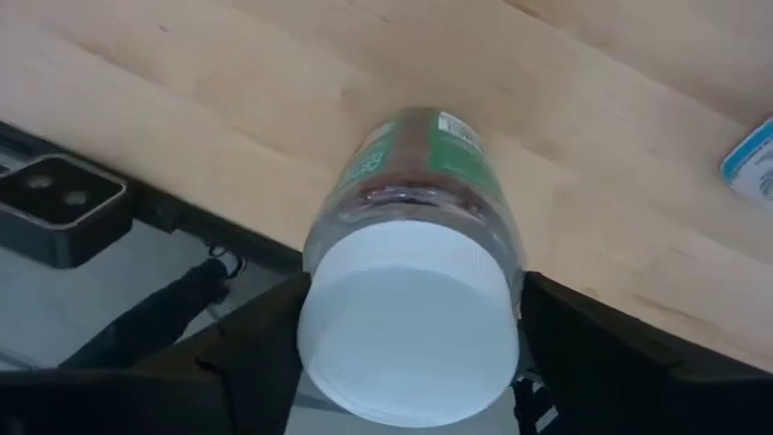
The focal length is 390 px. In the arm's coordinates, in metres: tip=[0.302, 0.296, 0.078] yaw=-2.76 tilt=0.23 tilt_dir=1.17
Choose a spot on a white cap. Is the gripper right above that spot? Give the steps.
White cap: pixel (408, 336)
Going straight down, the gripper lands at: (421, 287)
Offset right in the picture ~ -0.001 m
Offset up in the picture ~ 0.009 m, ignoring height (the point only appears below the landing spot because of the viewpoint)
Picture right, in the arm's axes = (cos(yaw), sin(yaw)) = (cos(-2.76), sin(-2.76)) = (-0.928, -0.372)
Picture up, in the arm's axes = (-sin(yaw), cos(yaw)) = (0.372, -0.928)
Move = offset right * picture right + offset up * picture up = -0.001 * (-0.928, -0.372) + 0.009 * (0.372, -0.928) = (0.004, -0.008) m
Goal = tip + move = (0.302, 0.296) + (0.004, -0.008) = (0.306, 0.288) m
Distance to move = sqrt(0.004**2 + (-0.008)**2) = 0.009 m
Lined up (within 0.02 m)? 0.009 < 0.02, so yes
